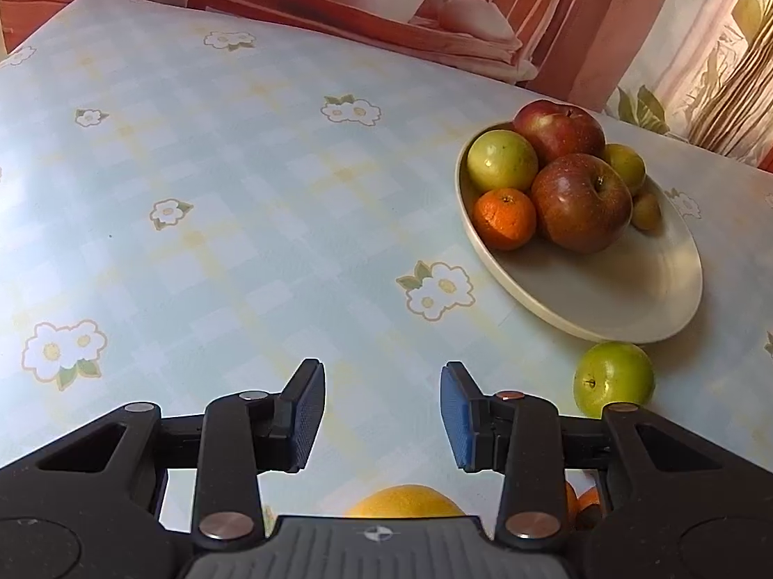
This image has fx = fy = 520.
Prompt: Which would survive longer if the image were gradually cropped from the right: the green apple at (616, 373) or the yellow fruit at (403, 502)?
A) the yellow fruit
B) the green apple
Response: A

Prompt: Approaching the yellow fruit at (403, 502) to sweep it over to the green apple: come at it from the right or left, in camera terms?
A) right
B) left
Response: B

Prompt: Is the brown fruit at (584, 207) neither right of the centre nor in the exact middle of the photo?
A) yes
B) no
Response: B

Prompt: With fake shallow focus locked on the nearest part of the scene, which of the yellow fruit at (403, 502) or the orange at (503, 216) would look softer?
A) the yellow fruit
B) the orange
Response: B

